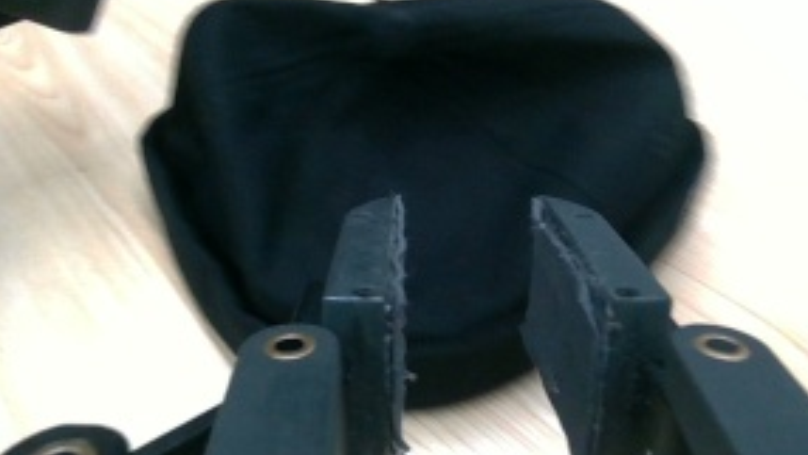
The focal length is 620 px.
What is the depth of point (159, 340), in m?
0.212
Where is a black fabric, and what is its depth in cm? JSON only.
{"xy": [476, 103], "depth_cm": 21.0}
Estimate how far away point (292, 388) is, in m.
0.063
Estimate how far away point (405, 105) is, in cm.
21.0
